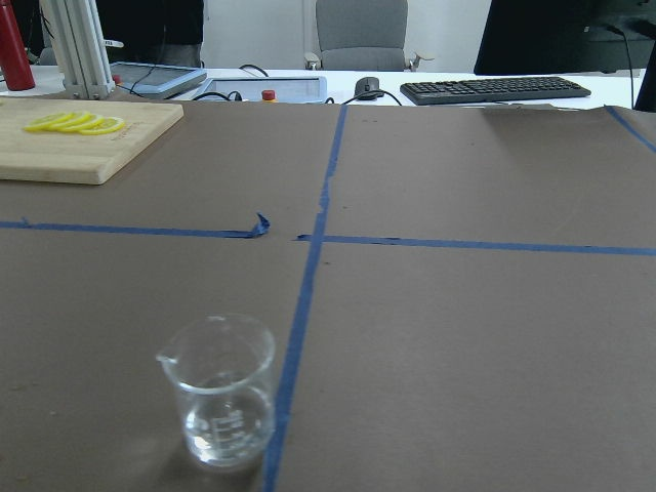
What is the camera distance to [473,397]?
0.893 ft

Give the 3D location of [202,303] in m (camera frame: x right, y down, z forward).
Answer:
(-0.091, 0.043, 0.340)

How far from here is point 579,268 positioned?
37.9 cm

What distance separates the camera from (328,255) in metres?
0.393

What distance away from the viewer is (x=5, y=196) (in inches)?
18.90

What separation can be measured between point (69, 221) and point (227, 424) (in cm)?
30.7

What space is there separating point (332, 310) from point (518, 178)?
0.301 meters

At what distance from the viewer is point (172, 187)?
0.499m

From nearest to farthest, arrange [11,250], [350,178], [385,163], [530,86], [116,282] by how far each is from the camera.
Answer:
[116,282]
[11,250]
[350,178]
[385,163]
[530,86]

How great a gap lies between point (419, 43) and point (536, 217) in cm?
228.9

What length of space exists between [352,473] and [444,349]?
0.345 feet

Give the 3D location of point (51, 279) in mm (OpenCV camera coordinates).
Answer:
(-213, 27, 364)

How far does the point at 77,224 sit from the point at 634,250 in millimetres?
491

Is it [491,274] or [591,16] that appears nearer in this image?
[491,274]

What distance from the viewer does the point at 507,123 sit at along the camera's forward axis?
67.8 centimetres

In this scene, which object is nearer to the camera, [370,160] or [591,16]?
[370,160]

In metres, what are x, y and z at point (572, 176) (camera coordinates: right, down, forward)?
(0.270, -0.075, 0.526)

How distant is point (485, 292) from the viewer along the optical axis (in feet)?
1.159

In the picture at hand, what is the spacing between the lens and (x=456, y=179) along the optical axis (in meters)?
0.517

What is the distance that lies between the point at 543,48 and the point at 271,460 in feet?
2.537

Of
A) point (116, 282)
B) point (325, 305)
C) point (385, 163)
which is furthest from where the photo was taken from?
point (385, 163)

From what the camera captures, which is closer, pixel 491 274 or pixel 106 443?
pixel 106 443

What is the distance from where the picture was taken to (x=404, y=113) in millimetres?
716
